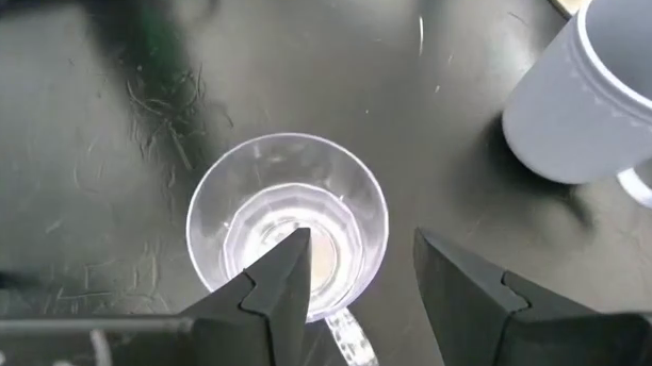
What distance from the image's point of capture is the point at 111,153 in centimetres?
22.4

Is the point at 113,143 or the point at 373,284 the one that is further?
the point at 113,143

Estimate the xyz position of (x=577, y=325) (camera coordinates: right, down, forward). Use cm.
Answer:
(3.3, 1.9, 4.4)

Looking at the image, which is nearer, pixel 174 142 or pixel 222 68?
pixel 174 142

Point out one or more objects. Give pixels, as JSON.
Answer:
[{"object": "clear glass cup", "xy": [264, 219]}]

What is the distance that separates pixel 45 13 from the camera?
267 mm

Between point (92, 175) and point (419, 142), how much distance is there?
0.214m

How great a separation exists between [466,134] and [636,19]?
0.342 ft

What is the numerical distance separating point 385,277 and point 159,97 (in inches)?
7.66

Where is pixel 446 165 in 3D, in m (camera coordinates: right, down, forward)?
(0.082, -0.012, 0.232)

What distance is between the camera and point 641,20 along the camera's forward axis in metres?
0.175

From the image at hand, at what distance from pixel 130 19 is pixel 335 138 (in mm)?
188

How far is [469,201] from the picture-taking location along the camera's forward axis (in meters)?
0.222

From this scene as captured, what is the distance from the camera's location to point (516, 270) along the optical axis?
0.206 meters

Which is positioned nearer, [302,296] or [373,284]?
[302,296]

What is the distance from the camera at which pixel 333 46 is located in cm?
26.8

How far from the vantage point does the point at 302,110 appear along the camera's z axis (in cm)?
24.4

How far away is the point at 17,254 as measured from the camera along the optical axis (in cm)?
19.8
